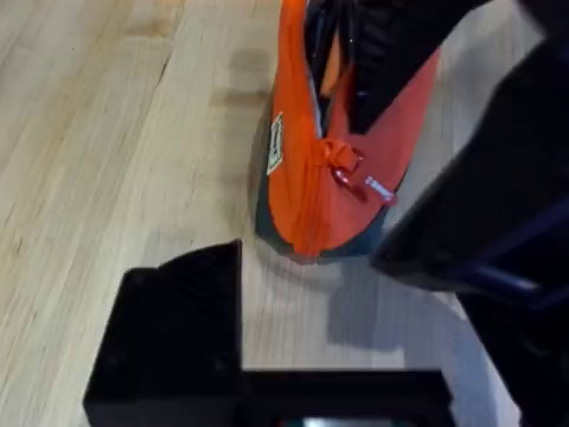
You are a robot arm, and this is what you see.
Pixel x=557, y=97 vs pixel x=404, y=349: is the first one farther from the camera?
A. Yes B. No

B.

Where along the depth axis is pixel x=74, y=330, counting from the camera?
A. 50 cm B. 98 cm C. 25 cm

C.

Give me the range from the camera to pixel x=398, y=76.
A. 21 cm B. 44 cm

A.

